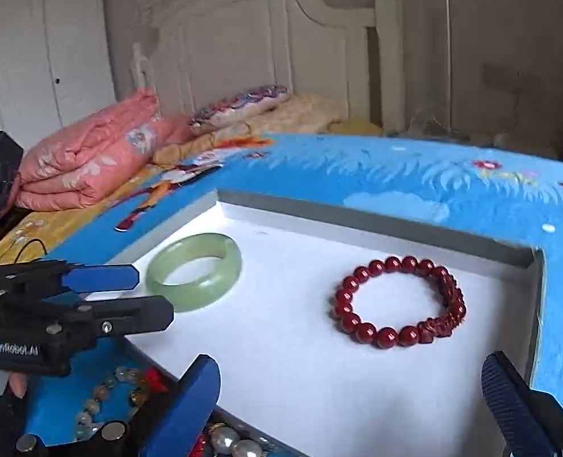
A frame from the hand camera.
**How far off is pixel (x=441, y=100) from pixel (x=381, y=185)?
[A] 157mm
[B] 278mm
[C] 873mm
[D] 492mm**
[C]

**Pixel (x=229, y=132) vs pixel (x=346, y=172): is the first one farther from the camera?
[A] Yes
[B] No**
[A]

**What's the distance from my viewpoint to pixel (x=527, y=420)?
[A] 61mm
[B] 95mm**
[A]

**Which is farther away in this picture, pixel (x=441, y=100) or pixel (x=144, y=34)?
[A] pixel (x=144, y=34)
[B] pixel (x=441, y=100)**
[A]

